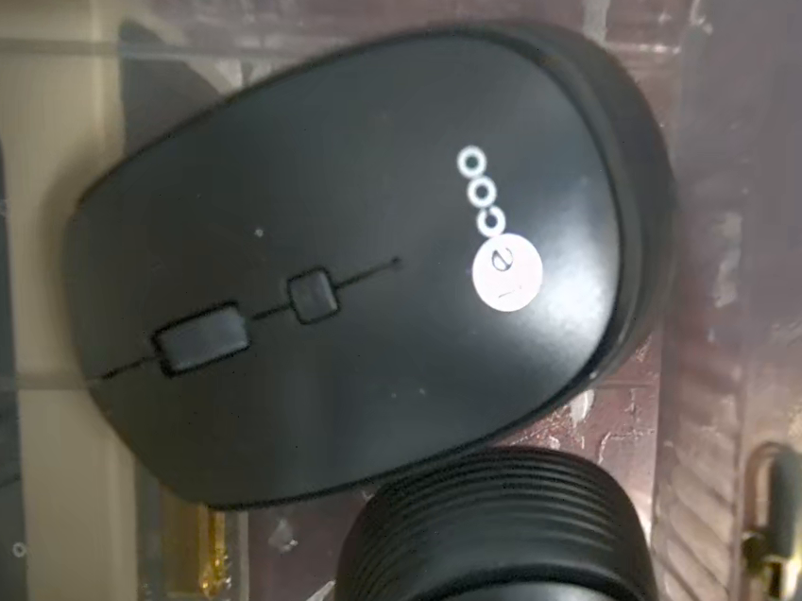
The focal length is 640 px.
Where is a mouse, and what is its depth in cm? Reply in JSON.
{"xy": [374, 263], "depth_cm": 8.9}
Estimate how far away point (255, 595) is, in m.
0.22
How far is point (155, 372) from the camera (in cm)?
9.8
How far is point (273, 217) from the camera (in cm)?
8.9
